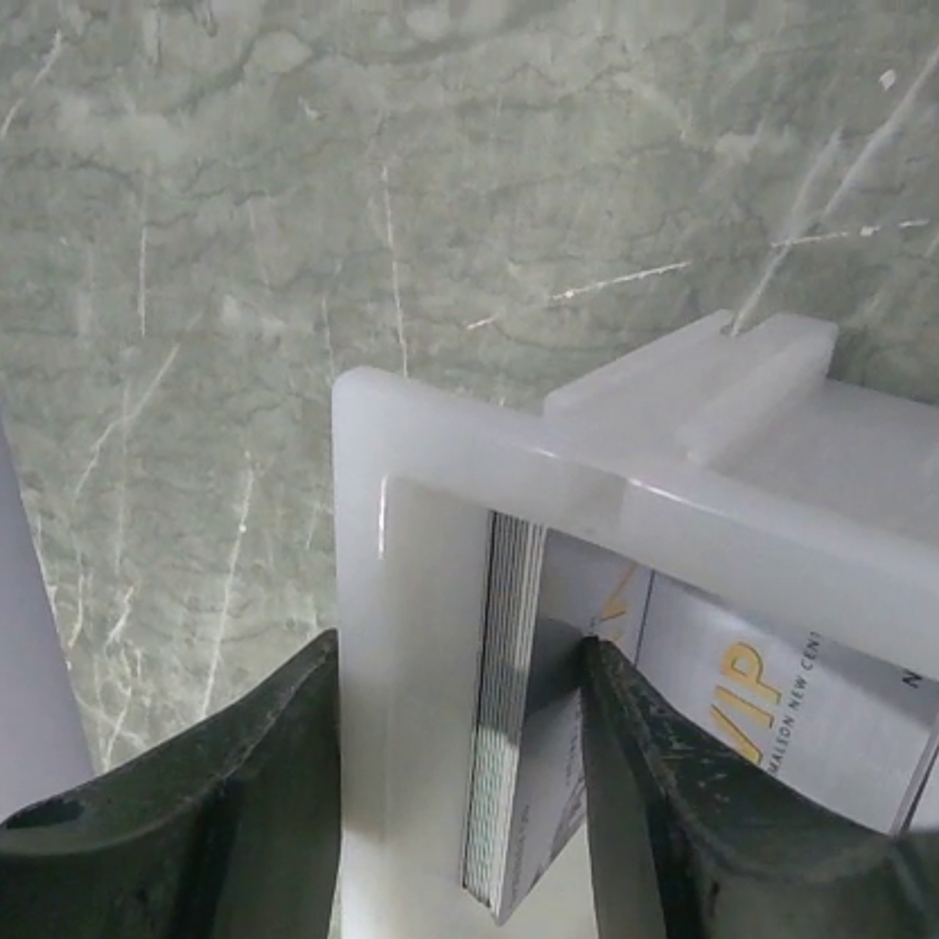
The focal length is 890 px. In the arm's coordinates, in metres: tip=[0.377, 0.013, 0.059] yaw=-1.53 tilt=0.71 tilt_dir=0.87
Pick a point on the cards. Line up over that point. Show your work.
Cards: pixel (513, 680)
Going straight down, the gripper lands at: (517, 659)
Error right in the picture ≈ 0.008 m
Error up in the picture ≈ 0.006 m (measured in the arm's xy plane; from this camera angle, the point appears below the landing spot)
Picture right, in the arm's axes = (cos(yaw), sin(yaw)) = (cos(-1.53), sin(-1.53)) = (0.041, -0.999)
Picture up, in the arm's axes = (-sin(yaw), cos(yaw)) = (0.999, 0.041)
Move = error right × picture right + error up × picture up = 0.008 × (0.041, -0.999) + 0.006 × (0.999, 0.041) = (0.006, -0.008) m
New position = tip + move = (0.377, 0.013) + (0.006, -0.008) = (0.383, 0.005) m
Length of the move = √(0.006² + (-0.008)²) = 0.010 m
Lined up before the move (within 0.02 m)? 0.010 < 0.02, so yes
